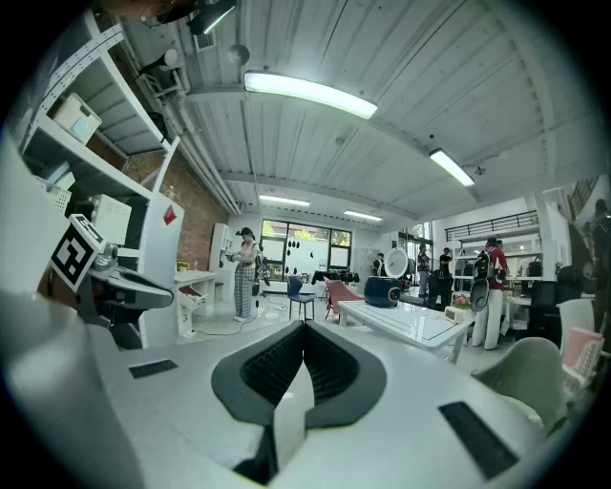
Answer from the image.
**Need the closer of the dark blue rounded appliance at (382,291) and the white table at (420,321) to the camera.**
The white table.

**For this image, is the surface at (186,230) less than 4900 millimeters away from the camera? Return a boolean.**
True

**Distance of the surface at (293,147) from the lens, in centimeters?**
About 199.3 centimeters.

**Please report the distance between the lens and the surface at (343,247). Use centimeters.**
About 517.1 centimeters.

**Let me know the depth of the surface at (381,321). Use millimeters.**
About 708 millimeters.

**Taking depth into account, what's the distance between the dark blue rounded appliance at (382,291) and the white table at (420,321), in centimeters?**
About 33.9 centimeters.

